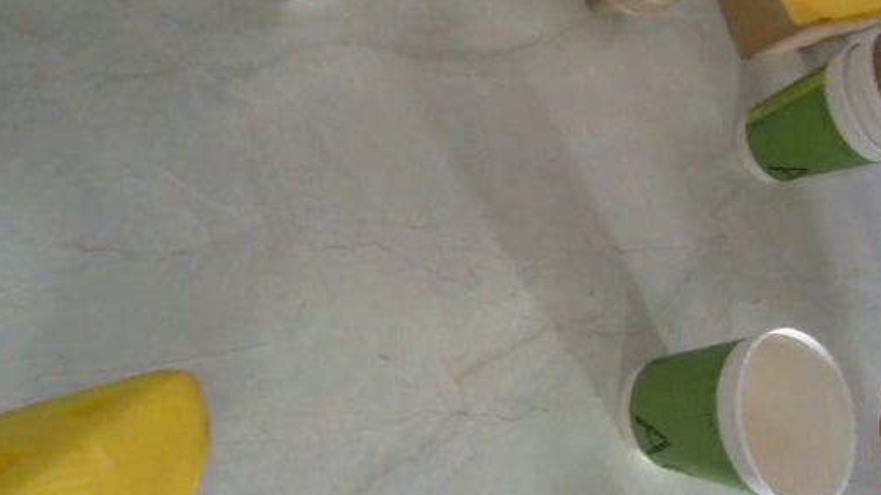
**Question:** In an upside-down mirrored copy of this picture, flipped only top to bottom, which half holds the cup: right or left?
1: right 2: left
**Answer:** 1

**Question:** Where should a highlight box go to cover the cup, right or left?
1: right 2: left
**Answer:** 1

